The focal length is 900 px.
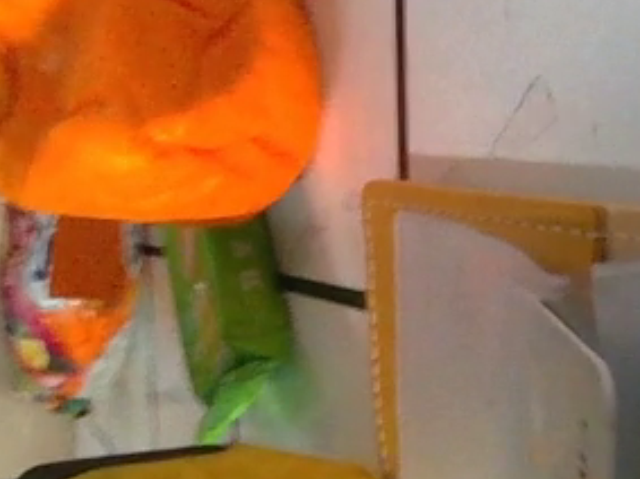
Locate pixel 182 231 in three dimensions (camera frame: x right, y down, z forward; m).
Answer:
(-0.034, -0.002, 0.227)

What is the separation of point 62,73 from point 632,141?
0.099 m

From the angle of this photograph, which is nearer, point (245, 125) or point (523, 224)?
point (523, 224)

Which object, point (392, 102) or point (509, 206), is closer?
point (509, 206)

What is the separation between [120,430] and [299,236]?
237 millimetres

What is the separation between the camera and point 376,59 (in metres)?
0.157

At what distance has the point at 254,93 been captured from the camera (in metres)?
0.159

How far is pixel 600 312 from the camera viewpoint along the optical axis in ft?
0.346

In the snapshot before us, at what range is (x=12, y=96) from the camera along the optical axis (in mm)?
177

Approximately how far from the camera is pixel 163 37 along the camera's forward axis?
148 mm

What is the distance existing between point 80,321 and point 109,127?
172mm

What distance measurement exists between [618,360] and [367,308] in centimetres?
6.7

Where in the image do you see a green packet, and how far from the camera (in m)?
[227,337], 0.195 m

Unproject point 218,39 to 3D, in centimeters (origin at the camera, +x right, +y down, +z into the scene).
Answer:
(-1.7, -3.3, 15.3)

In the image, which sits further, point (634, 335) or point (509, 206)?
point (509, 206)

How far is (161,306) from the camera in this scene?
0.319 meters

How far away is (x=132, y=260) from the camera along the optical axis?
0.308 metres

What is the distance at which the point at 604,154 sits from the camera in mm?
104

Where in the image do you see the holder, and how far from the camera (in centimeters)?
(473,220), 12.7 centimeters
